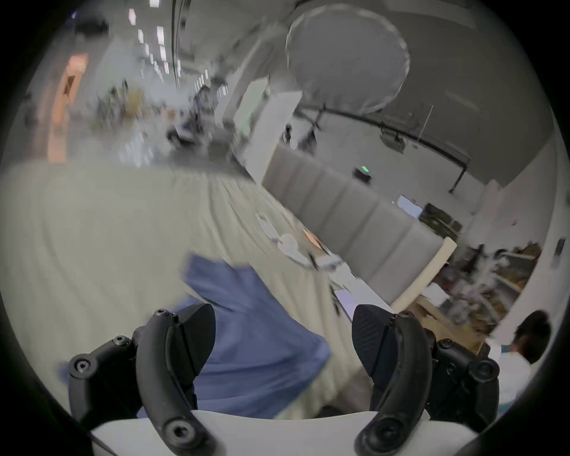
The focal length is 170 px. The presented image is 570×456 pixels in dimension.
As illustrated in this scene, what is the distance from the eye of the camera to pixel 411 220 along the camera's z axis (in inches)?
21.23

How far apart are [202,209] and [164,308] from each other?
42.2 cm

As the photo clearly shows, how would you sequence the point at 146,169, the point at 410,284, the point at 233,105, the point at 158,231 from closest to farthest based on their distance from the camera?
the point at 158,231 → the point at 410,284 → the point at 146,169 → the point at 233,105

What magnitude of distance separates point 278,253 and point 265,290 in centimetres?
19.7

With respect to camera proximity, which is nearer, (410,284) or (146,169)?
(410,284)

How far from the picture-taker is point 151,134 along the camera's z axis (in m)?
2.875

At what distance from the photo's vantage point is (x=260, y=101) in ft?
10.515

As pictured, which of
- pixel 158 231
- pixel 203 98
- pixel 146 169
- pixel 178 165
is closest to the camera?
pixel 158 231

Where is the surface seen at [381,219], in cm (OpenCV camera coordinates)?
(39.2, -3.8, 61.9)

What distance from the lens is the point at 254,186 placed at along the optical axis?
1109 mm

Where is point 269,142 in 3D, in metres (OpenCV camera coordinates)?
(-0.287, -1.528, 2.745)

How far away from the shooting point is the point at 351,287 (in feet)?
1.946

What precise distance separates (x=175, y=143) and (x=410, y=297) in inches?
165.92

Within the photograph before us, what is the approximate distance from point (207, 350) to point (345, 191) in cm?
76.8

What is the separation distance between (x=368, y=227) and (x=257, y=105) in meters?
3.975

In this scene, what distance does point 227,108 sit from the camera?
4074 millimetres

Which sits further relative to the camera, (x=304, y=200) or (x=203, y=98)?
(x=203, y=98)

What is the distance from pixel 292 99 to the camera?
2307 mm

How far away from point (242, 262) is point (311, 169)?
0.630 metres

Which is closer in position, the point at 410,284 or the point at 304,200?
the point at 410,284

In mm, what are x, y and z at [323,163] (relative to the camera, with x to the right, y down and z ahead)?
(197, -343, 828)

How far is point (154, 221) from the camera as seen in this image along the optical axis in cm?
41.1

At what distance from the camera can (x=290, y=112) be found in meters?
2.309
